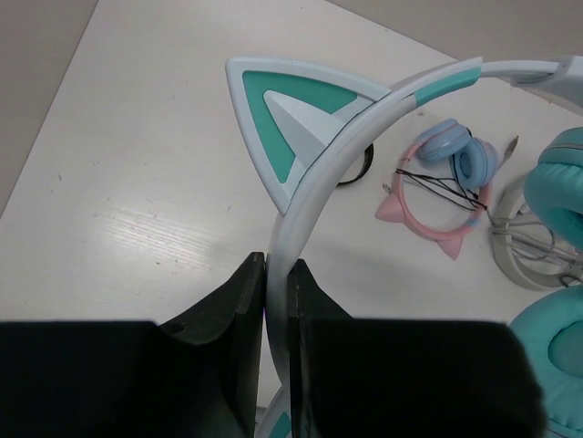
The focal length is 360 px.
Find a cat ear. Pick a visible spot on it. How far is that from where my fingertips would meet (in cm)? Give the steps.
Where the fingertips would meet: pixel (276, 262), depth ≈ 14.9 cm
Cat ear: pixel (291, 119), depth ≈ 10.6 cm
Forward = object depth - fingertip depth = 10.6 - 14.9 = -4.3 cm
Right of the fingertips ≈ 0.6 cm
Down from the fingertips ≈ -4.7 cm
Total distance = sqrt(forward^2 + right^2 + down^2) = sqrt((-4.3)^2 + 0.6^2 + (-4.7)^2) = 6.4 cm
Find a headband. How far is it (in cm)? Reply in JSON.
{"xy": [364, 113], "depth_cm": 10.8}
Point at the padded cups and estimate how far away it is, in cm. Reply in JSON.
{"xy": [560, 192], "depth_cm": 14.3}
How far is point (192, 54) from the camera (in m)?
0.57
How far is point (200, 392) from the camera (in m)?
0.06
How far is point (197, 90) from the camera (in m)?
0.57
